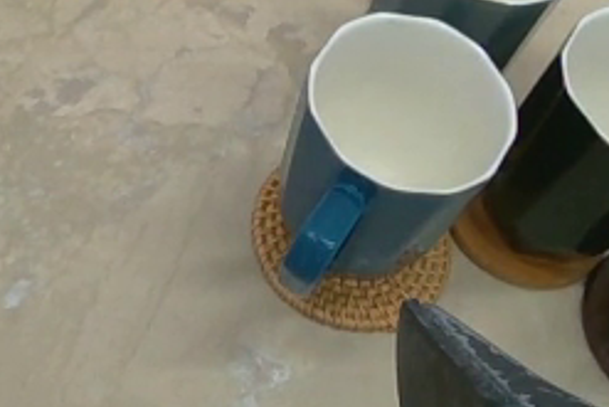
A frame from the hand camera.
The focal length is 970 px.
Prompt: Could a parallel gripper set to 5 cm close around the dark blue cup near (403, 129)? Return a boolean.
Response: false

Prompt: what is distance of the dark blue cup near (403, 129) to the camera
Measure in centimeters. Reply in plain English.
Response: The depth is 37.5 cm.

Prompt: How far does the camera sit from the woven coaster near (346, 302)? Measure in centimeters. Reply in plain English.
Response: It's 45.0 cm away.

